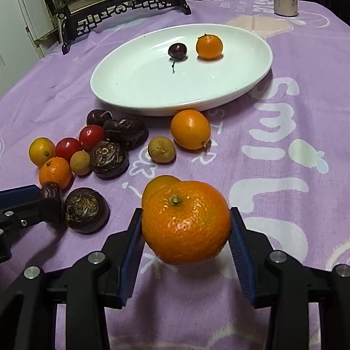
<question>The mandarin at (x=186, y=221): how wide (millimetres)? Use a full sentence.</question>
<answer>A grasp on the mandarin at (x=186, y=221) requires a jaw opening of about 41 millimetres.</answer>
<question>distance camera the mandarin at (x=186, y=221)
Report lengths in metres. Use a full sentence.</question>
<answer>From where the picture was taken, the mandarin at (x=186, y=221) is about 0.096 metres away.</answer>
